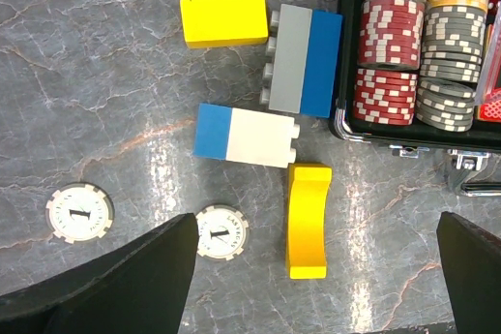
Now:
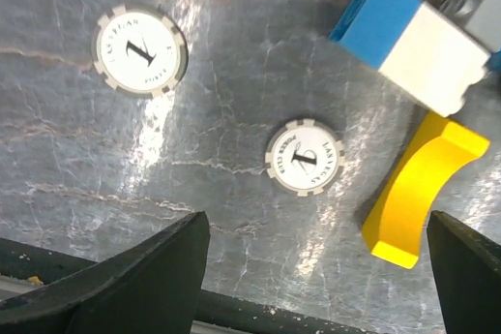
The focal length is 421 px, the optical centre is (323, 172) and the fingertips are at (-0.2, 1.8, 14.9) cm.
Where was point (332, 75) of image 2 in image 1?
[211, 171]
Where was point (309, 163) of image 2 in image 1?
[224, 235]
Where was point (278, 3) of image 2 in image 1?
[155, 143]
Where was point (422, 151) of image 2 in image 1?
[292, 194]
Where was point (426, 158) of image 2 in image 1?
[297, 197]
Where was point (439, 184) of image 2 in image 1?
[321, 210]
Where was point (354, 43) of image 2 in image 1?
[199, 151]
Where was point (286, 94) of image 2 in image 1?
[187, 196]
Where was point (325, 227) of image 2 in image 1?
[259, 273]
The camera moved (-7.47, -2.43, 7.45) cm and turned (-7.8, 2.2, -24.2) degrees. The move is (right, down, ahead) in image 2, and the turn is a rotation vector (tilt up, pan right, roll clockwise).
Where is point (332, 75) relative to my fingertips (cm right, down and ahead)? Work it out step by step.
Match in image 1: (211, 171)
Lens distortion: small
Without the rotation = (211, 171) rotated by (7.8, -2.2, 24.2) degrees = (215, 64)
Shift in x = 215 − 332 = -117 px
Pixels from centre = 215 − 323 = -108 px
Depth = (focal length × move right − pixels from centre × move ahead) / shift = (421 × (-7.47) − (-108) × 7.45) / (-117) = (-3144.87 − (-804.6)) / (-117) = -2340.27 / (-117) = 20.0 cm
Right of the camera = (x − centre x) × depth / focal length = (332 − 323) × 20.0 / 421 = 0.4 cm
Down from the camera = (y − centre y) × depth / focal length = (75 − 172) × 20.0 / 421 = -4.6 cm
From the fingertips = (right, down, depth) − fingertips = (0.4, -4.6, 20.0) − (-0.2, 1.8, 14.9) = (0.6, -6.4, 5.1) cm
Between the fingers? no
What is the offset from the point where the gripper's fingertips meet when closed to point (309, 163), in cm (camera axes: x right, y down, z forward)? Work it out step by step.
Match in image 1: (224, 235)
Lens distortion: small
Without the rotation = (224, 235) rotated by (7.8, -2.2, 24.2) degrees = (202, 130)
Shift in x = 202 − 309 = -107 px
Pixels from centre = 202 − 323 = -121 px
Depth = (focal length × move right − pixels from centre × move ahead) / shift = (421 × (-7.47) − (-121) × 7.45) / (-107) = (-3144.87 − (-901.45)) / (-107) = -2243.42 / (-107) = 21.0 cm
Right of the camera = (x − centre x) × depth / focal length = (309 − 323) × 21.0 / 421 = -0.7 cm
Down from the camera = (y − centre y) × depth / focal length = (163 − 172) × 21.0 / 421 = -0.4 cm
From the fingertips = (right, down, depth) − fingertips = (-0.7, -0.4, 21.0) − (-0.2, 1.8, 14.9) = (-0.5, -2.2, 6.1) cm
Between the fingers? no
